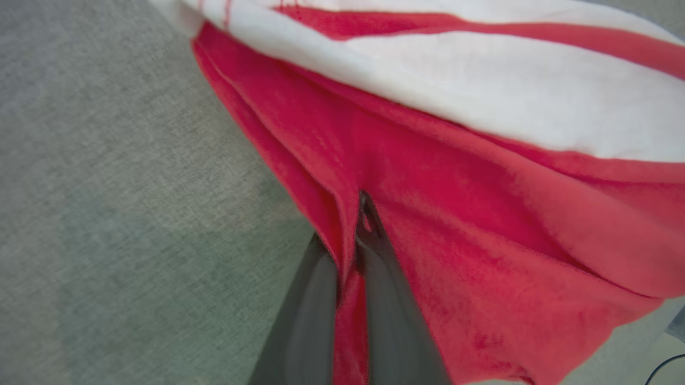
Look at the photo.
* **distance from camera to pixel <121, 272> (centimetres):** 8.8
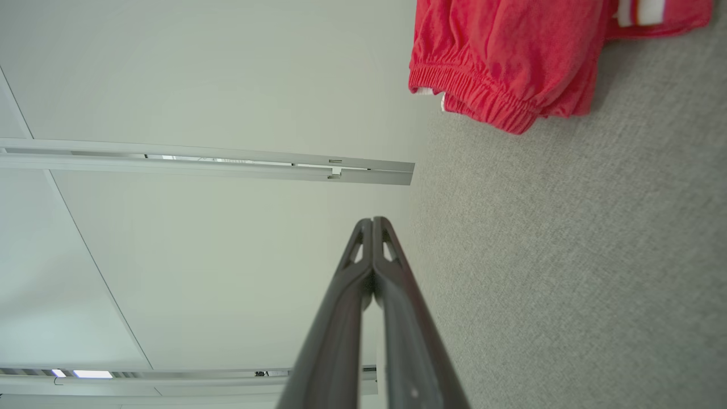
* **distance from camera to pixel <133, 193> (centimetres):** 79.7
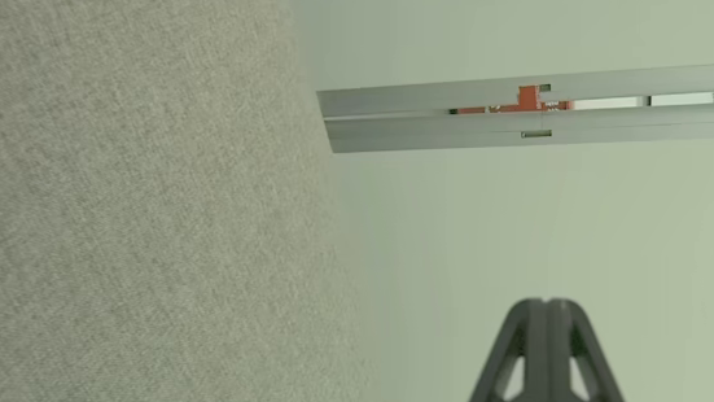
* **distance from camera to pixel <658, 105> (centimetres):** 66.3
